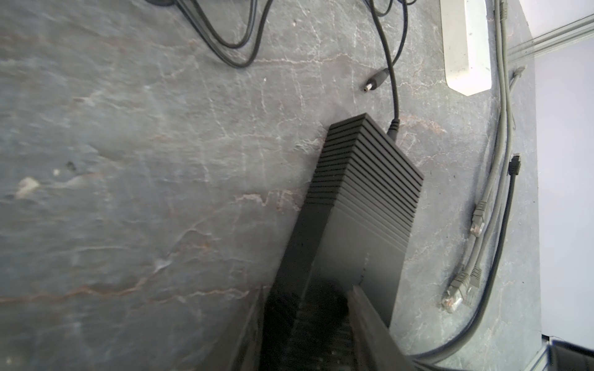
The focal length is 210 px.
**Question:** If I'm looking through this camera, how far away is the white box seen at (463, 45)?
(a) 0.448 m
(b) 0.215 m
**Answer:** (b)

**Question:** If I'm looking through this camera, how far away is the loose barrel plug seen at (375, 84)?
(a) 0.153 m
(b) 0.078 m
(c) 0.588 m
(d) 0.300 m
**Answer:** (a)

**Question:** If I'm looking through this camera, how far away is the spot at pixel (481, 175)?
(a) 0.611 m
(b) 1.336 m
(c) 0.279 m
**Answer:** (c)

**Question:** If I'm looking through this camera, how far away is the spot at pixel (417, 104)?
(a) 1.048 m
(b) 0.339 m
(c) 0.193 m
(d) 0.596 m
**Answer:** (c)

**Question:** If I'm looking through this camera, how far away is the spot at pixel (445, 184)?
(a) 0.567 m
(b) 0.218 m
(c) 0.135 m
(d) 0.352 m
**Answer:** (b)

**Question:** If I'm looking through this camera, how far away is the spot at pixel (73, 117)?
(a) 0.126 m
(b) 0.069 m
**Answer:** (b)

